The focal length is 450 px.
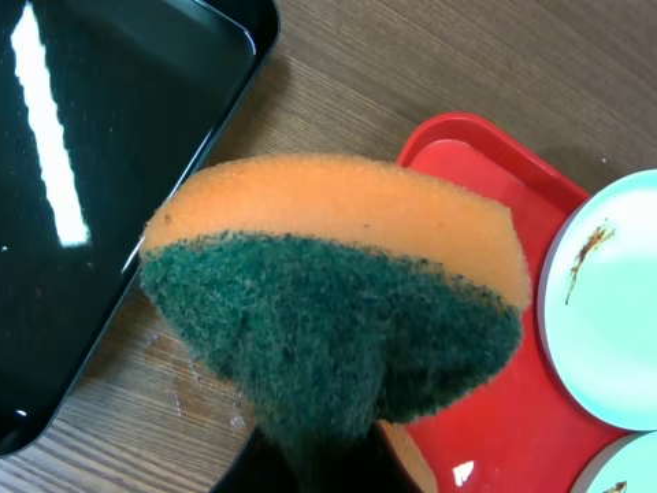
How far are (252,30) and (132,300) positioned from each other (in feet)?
0.57

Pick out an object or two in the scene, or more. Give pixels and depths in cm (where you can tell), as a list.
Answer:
- sponge (334, 301)
- black tray (7, 206): 23.2 cm

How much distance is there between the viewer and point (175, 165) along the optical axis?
0.842 feet

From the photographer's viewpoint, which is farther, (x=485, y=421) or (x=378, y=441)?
(x=485, y=421)

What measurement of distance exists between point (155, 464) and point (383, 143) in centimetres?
24.1

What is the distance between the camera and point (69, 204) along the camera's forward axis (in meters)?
0.24

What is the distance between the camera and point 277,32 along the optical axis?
236mm

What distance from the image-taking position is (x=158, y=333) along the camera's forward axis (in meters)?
0.25

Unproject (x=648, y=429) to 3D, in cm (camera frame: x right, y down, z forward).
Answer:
(22.9, 13.1, 31.8)

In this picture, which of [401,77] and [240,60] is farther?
[401,77]

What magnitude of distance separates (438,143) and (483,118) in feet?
0.15

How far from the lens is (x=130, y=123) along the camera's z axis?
9.92 inches

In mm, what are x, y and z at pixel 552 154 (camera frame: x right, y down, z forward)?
(168, -69, 336)

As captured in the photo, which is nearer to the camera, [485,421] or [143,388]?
[143,388]

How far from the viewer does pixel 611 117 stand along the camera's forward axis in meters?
0.35

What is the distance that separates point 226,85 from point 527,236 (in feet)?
0.75

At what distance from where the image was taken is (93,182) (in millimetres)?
244

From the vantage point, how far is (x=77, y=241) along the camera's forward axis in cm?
24.0
